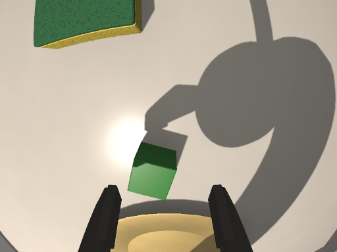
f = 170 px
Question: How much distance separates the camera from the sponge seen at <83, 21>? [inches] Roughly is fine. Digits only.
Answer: 4

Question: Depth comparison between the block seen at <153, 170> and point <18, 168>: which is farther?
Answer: point <18, 168>

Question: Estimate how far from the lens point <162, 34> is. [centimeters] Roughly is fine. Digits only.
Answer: 13

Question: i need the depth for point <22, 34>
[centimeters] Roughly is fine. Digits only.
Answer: 13

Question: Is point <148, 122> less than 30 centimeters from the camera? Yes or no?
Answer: Yes.

